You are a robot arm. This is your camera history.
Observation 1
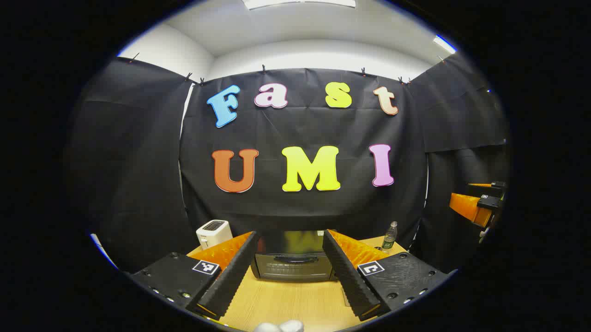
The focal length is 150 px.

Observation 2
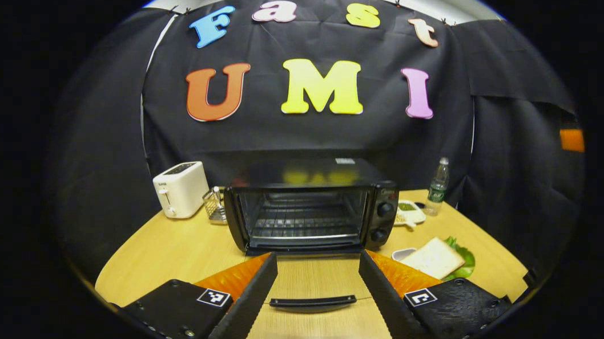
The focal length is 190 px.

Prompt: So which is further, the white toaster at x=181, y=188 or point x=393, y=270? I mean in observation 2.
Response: That would be the white toaster at x=181, y=188.

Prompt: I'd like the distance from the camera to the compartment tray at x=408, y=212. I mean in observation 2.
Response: The compartment tray at x=408, y=212 sits about 48.9 centimetres away.

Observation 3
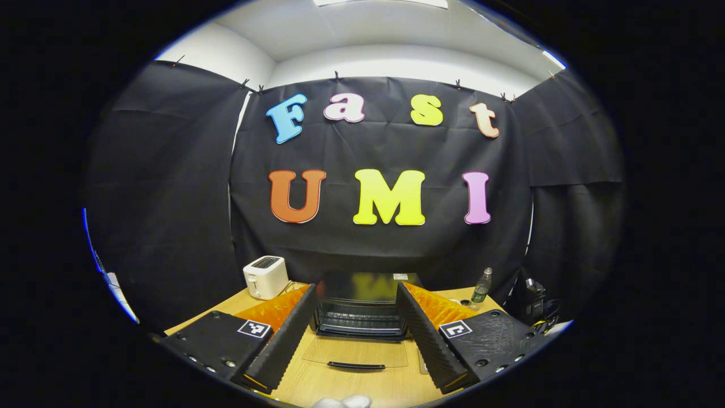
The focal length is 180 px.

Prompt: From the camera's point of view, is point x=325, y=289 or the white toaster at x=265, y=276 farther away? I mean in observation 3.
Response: The white toaster at x=265, y=276 is farther.

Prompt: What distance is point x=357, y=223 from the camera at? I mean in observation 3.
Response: Point x=357, y=223 sits about 85.2 centimetres away.

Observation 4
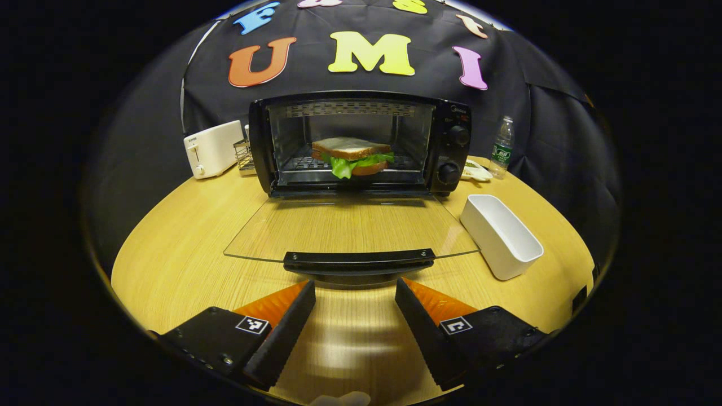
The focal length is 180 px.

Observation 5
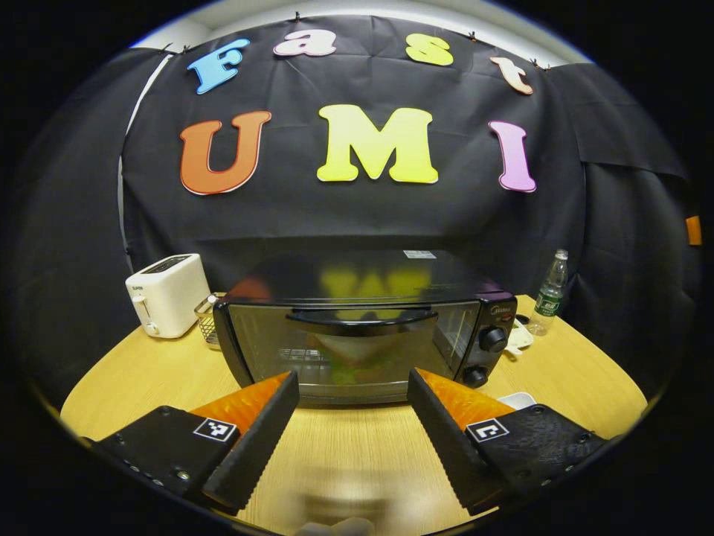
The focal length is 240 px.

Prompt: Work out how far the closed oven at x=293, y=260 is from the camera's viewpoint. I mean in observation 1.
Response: It's 38.5 centimetres away.

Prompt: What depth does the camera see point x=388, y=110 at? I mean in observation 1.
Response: It's about 82.4 centimetres away.

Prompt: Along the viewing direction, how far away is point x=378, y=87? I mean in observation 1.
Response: Around 83.8 centimetres.

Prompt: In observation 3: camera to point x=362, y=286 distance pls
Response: 49.6 centimetres.

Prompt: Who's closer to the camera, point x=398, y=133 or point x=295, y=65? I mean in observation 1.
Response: point x=398, y=133

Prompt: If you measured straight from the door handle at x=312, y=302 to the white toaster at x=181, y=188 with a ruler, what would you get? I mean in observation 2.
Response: Somewhere around 50.0 centimetres.

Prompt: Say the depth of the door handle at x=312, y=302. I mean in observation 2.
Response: The camera is 23.7 centimetres from the door handle at x=312, y=302.

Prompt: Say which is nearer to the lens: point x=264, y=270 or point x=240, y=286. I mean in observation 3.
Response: I'd say point x=264, y=270.

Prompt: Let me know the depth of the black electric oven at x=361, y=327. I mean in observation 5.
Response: About 19.7 centimetres.

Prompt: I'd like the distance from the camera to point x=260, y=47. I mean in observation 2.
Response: 64.1 centimetres.

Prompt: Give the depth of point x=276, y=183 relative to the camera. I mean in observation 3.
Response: Approximately 88.9 centimetres.

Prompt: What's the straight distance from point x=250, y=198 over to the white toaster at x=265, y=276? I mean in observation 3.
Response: Close to 52.7 centimetres.

